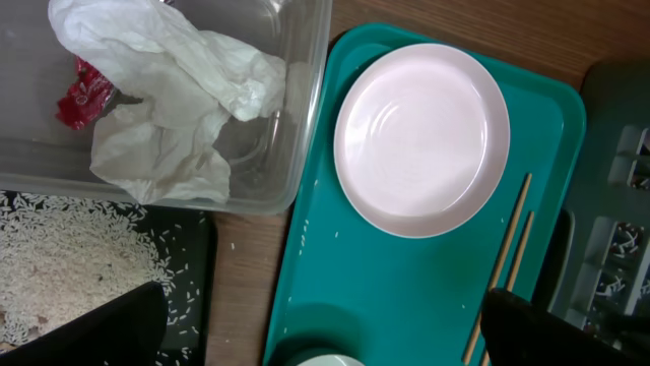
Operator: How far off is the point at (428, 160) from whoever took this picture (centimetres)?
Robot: 33.8 cm.
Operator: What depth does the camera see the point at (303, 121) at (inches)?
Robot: 8.2 in.
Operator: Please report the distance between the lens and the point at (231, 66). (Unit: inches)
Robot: 9.9 in.
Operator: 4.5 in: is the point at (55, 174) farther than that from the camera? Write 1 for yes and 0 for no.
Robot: 1
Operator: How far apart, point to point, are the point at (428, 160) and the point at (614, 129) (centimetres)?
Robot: 19.4 cm.
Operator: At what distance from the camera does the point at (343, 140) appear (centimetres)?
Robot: 31.0 cm.
